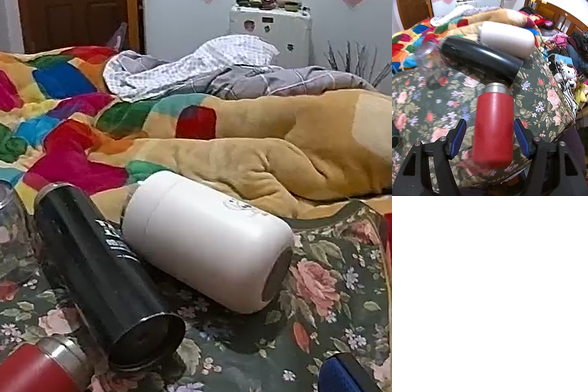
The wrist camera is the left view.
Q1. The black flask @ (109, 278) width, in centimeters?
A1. My estimate is 6.1 centimeters.

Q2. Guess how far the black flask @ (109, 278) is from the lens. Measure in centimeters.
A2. I'd say 32.0 centimeters.

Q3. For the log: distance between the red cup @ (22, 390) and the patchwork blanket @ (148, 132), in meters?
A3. approx 0.673 meters

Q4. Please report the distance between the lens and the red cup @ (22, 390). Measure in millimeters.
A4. I'd say 253 millimeters.

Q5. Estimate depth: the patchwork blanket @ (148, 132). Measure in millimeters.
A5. Its depth is about 844 millimeters.

